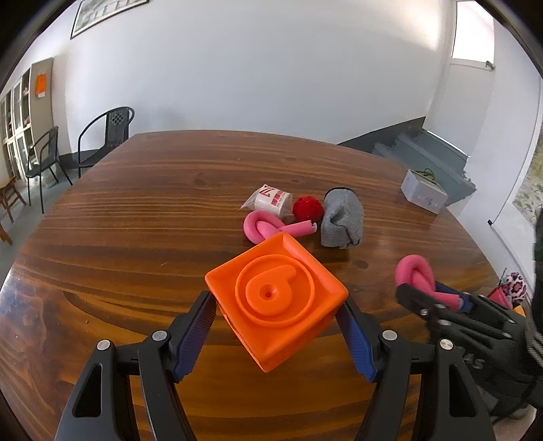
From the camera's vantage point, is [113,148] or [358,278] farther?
[113,148]

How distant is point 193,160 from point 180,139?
0.163 m

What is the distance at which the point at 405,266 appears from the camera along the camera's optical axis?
0.522 ft

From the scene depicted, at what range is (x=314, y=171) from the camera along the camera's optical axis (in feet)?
1.398

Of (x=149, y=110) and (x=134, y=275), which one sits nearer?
(x=134, y=275)

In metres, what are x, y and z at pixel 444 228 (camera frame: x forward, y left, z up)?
(0.365, -0.395, 0.024)

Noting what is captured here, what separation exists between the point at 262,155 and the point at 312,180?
13.8cm

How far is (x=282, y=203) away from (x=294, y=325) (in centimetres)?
18.7

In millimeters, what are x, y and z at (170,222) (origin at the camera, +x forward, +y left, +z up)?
(245, 133, 21)

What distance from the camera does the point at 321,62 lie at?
1194mm

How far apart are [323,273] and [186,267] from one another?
0.503ft

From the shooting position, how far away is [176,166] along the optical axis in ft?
1.178

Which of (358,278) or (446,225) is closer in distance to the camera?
(358,278)

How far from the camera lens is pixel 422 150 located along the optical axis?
1.298 m

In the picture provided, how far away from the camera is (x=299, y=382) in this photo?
0.135 metres

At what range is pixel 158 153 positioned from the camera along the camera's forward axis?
1.318 ft

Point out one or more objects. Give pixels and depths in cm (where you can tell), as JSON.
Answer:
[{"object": "orange cube", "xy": [277, 302], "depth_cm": 9.0}, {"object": "white packet", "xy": [272, 201], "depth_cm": 25.6}, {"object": "red ball", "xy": [307, 208], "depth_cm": 25.6}, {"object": "knotted pink tube", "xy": [268, 230]}]

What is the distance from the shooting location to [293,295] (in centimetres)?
9.5
